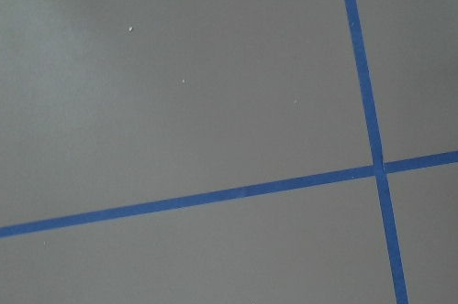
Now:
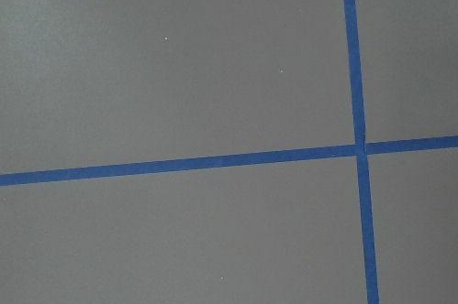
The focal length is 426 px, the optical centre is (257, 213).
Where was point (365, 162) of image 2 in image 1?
[385, 181]
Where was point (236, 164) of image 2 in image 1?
[258, 193]
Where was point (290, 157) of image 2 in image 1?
[310, 183]
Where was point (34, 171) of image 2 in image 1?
[70, 215]
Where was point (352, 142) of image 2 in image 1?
[370, 163]
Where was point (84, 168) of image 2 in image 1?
[116, 208]
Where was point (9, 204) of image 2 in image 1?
[49, 248]
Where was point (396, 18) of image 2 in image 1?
[402, 40]
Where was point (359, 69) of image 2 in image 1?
[370, 91]
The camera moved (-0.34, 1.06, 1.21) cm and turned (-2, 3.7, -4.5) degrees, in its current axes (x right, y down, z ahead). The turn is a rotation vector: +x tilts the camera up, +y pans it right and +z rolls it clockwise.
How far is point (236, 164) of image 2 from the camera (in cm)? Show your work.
Same point in image 1: (258, 193)
Lens distortion: small
Corrected for the turn = (258, 193) rotated by (2, -3.7, 4.5) degrees = (233, 177)
Parallax in y = 177 - 164 = 13 px
Pixels from centre = 177 - 213 = -36 px
Depth = (focal length × move down - pixels from centre × move ahead) / parallax = (426 × 1.06 - (-36) × 1.21) / 13 = (451.56 - (-43.56)) / 13 = 495.12 / 13 = 38.1 cm
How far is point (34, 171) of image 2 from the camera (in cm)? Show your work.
Same point in image 1: (70, 215)
Lens distortion: small
Corrected for the turn = (70, 215) rotated by (2, -3.7, 4.5) degrees = (37, 184)
Parallax in y = 184 - 171 = 13 px
Pixels from centre = 184 - 213 = -29 px
Depth = (focal length × move down - pixels from centre × move ahead) / parallax = (426 × 1.06 - (-29) × 1.21) / 13 = (451.56 - (-35.09)) / 13 = 486.65 / 13 = 37.4 cm
